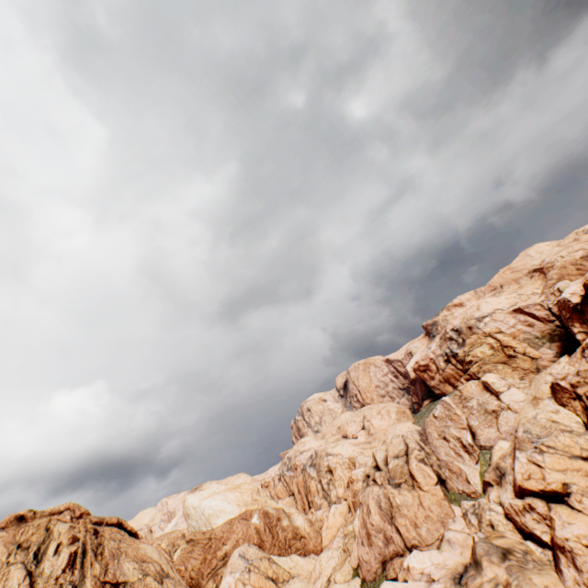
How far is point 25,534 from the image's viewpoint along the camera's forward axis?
3350 centimetres

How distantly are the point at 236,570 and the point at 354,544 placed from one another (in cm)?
1855

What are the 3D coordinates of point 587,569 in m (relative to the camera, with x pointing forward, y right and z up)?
(16.83, 16.80, -15.75)

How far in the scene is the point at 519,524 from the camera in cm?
2131

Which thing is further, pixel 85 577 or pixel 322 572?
pixel 322 572

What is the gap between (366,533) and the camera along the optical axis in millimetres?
30266

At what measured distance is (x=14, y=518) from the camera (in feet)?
120

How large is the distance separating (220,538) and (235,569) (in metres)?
7.80

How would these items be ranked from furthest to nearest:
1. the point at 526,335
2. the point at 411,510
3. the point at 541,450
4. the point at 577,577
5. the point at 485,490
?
the point at 526,335 > the point at 411,510 > the point at 485,490 > the point at 541,450 > the point at 577,577

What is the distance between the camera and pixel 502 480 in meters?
24.6

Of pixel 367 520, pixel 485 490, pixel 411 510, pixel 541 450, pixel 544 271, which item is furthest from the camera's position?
pixel 544 271

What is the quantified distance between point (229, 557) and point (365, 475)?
85.6 feet

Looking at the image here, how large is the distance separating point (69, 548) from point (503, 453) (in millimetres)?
46050

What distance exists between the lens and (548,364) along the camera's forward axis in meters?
30.2

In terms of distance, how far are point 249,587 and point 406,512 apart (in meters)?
25.1

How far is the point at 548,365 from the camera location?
3014 centimetres

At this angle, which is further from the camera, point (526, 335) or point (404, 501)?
point (526, 335)

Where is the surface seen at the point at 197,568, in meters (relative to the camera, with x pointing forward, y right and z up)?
(42.69, -14.07, -39.82)

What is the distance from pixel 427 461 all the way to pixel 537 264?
245 ft

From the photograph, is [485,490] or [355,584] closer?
[485,490]

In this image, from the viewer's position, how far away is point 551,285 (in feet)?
104

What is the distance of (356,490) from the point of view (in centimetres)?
3775

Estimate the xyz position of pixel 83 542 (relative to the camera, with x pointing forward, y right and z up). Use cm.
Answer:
(3475, -2492, -2937)
